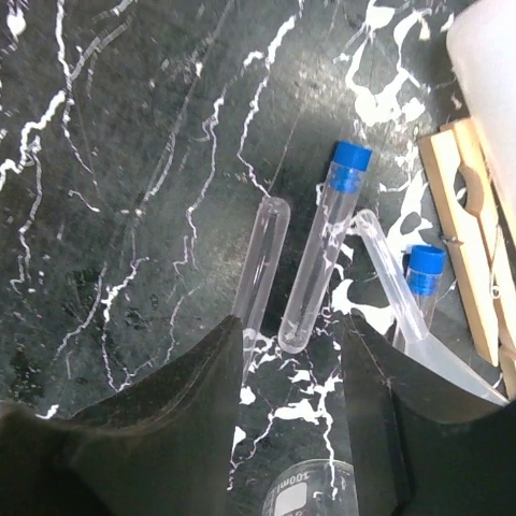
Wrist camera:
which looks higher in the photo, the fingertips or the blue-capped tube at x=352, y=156 the blue-capped tube at x=352, y=156
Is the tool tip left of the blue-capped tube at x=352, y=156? yes
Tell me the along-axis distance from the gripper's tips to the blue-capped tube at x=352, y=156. 51 mm
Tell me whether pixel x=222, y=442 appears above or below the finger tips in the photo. below
